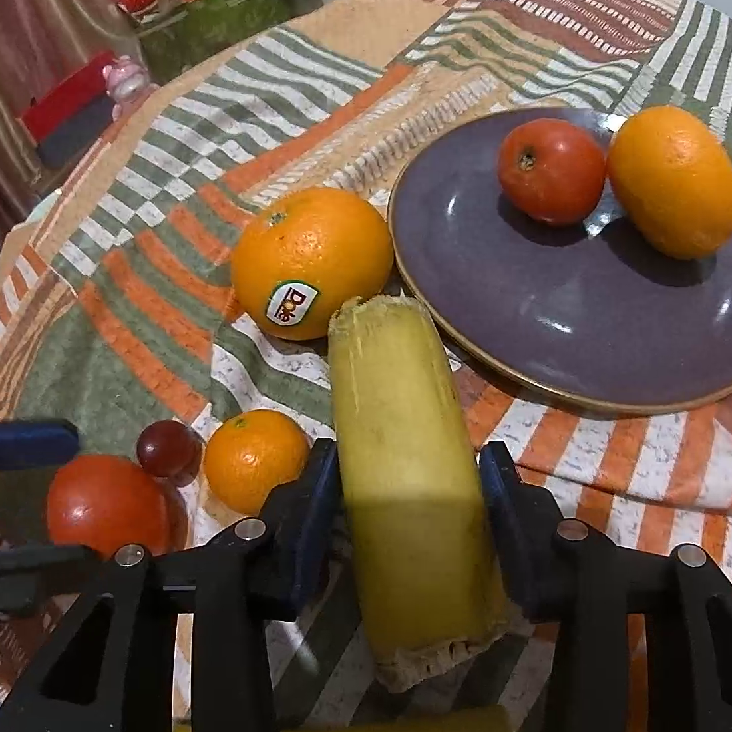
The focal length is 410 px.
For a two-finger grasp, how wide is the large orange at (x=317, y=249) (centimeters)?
Maybe 5.9 centimeters.
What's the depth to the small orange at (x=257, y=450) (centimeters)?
Somewhere near 10.8 centimeters.
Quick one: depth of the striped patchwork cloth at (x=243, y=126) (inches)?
Close to 10.0 inches.
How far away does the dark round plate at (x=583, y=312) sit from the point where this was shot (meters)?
It's roughly 0.152 meters from the lens.
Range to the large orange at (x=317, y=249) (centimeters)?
About 13.0 centimeters from the camera.
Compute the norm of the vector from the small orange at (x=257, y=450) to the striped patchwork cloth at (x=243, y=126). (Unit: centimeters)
About 25.6 centimeters apart.
